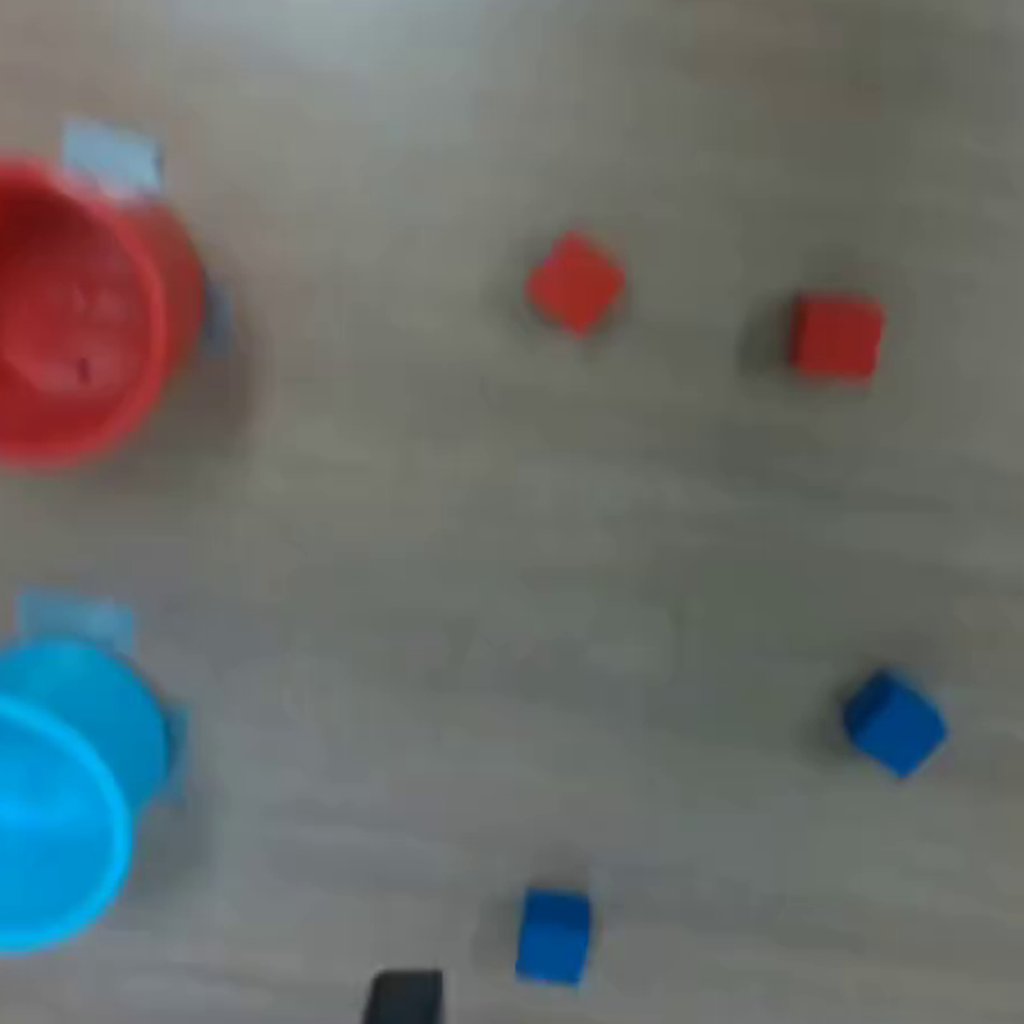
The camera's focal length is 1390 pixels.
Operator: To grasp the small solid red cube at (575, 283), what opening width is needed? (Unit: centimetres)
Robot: About 2.6 cm, judging by the image.
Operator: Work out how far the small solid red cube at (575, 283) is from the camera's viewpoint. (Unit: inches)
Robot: 18.1 in or so.
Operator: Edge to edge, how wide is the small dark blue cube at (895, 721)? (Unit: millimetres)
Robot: Roughly 34 mm.
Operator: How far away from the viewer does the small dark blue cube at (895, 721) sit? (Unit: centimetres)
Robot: 50.6 cm or so.
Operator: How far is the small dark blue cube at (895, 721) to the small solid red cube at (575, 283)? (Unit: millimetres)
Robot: Close to 196 mm.
